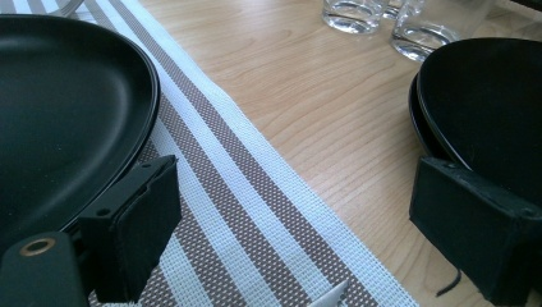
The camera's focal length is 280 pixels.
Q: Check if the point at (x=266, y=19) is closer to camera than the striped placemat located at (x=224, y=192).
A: no
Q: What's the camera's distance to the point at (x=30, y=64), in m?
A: around 0.188 meters
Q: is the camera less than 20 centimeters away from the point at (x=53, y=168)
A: yes
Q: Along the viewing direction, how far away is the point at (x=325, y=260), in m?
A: around 0.127 meters
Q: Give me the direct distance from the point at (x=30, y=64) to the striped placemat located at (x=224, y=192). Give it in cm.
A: around 16.7 centimeters
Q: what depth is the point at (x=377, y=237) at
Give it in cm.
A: around 13.7 centimeters
